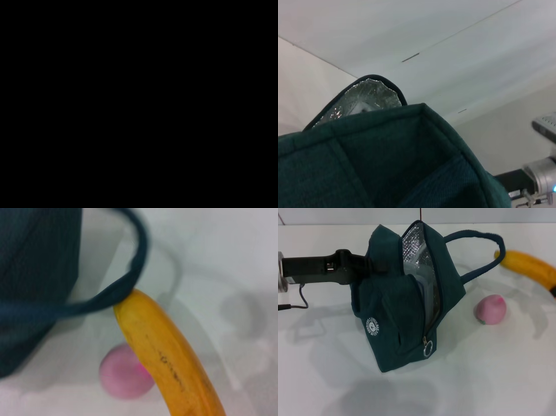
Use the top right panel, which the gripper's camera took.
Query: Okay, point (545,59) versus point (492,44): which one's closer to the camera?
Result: point (492,44)
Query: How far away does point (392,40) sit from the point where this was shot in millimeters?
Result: 569
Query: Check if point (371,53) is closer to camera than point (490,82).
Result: yes
